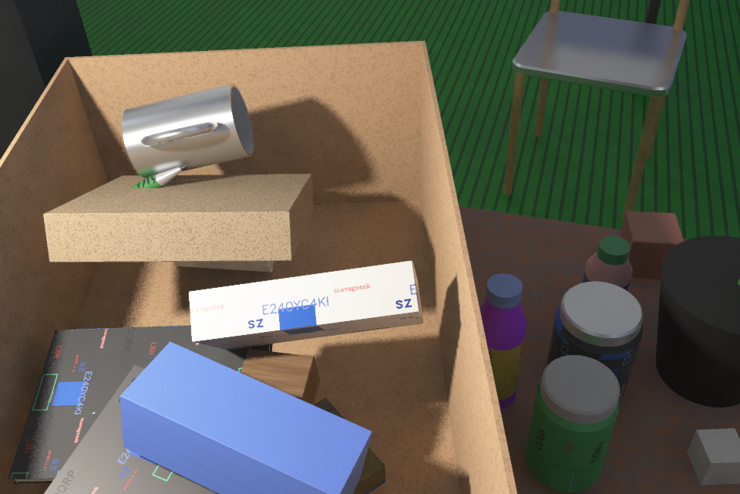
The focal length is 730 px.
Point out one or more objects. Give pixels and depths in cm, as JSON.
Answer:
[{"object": "cube", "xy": [650, 241], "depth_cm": 79.5}, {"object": "mug", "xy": [201, 130], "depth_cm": 67.6}]

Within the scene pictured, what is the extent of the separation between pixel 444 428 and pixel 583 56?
1.697 meters

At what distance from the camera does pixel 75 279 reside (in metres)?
0.802

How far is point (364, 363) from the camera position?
745 millimetres

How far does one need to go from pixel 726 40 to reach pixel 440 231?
302.6cm

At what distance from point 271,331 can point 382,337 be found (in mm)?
232

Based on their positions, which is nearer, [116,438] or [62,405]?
[116,438]

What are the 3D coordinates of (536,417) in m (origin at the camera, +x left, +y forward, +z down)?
(-0.137, 0.600, 0.140)

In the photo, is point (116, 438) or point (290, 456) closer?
point (290, 456)

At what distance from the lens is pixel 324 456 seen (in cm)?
49.4

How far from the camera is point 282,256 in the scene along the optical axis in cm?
62.9

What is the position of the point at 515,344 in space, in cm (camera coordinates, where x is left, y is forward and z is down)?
(-12.8, 64.4, 8.6)

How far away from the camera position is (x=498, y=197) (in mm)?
2384

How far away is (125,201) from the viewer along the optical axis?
0.672 metres

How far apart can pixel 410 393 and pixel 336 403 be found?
0.073 m

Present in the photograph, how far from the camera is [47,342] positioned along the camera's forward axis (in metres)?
0.727

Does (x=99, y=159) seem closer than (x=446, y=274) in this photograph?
No

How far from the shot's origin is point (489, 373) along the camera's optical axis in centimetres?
45.4
